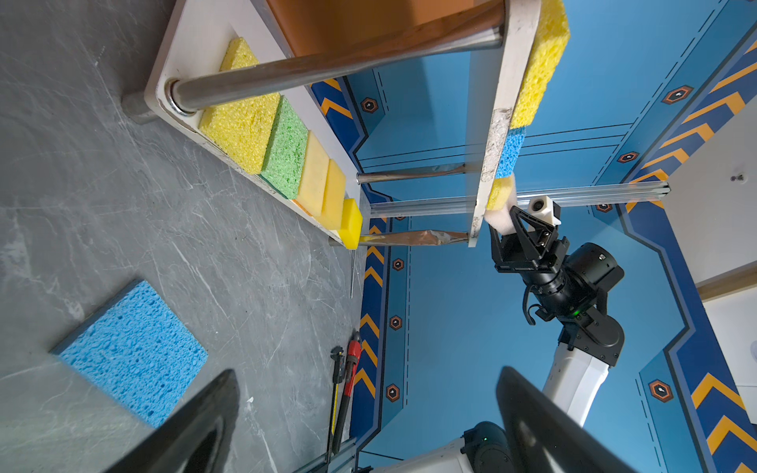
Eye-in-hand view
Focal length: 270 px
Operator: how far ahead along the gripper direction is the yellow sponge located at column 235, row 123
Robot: I'd say 24.1 cm.
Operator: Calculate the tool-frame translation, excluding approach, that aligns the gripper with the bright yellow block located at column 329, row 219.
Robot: Move 6.5 cm to the left and 10.7 cm down.
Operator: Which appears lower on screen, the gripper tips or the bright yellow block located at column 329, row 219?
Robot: The gripper tips are lower in the image.
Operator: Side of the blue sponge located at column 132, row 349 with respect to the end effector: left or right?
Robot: I'm going with left.
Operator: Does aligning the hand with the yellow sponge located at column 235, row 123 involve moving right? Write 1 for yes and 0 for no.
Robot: 0
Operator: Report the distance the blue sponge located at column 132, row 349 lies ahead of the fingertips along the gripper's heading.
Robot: 11.5 cm more.
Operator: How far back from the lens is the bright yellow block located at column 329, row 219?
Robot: Close to 47.8 cm.
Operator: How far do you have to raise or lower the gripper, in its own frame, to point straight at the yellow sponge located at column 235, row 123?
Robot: Moving 5.7 cm up aligns it.
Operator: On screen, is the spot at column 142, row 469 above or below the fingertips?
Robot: In the image, the spot at column 142, row 469 is below the fingertips.
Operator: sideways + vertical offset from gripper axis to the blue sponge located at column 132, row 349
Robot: Aligning the claw with the blue sponge located at column 132, row 349 in the end effector's frame takes 21.6 cm to the left and 11.3 cm down.
